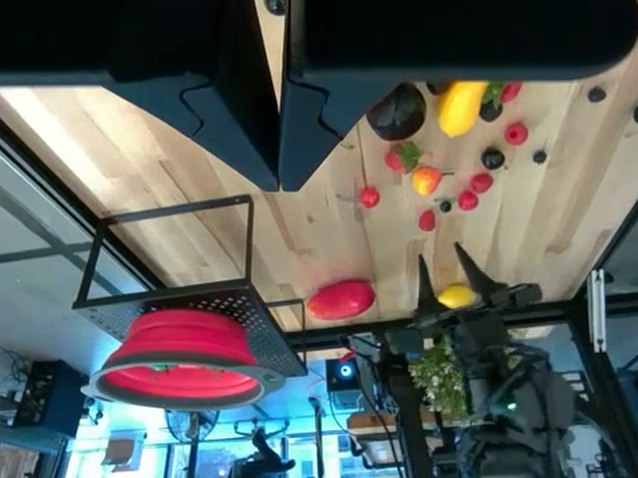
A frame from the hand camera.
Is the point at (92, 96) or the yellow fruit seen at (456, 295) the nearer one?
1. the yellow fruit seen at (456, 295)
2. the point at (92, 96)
2.
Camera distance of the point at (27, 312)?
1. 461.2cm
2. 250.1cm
2.
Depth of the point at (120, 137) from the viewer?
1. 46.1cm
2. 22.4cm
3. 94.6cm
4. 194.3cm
1.
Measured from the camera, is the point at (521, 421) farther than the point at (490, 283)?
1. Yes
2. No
2.
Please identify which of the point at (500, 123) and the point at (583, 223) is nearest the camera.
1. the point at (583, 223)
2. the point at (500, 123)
2.
